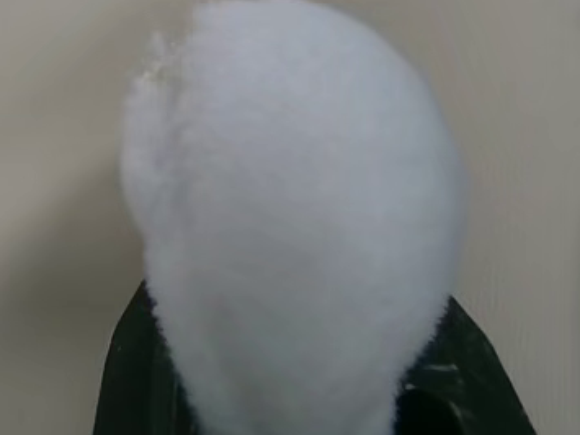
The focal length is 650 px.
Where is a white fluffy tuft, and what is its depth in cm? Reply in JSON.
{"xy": [293, 172], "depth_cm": 5.9}
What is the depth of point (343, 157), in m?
0.061
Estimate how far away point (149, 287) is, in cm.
6.6
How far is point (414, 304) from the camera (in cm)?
6.2
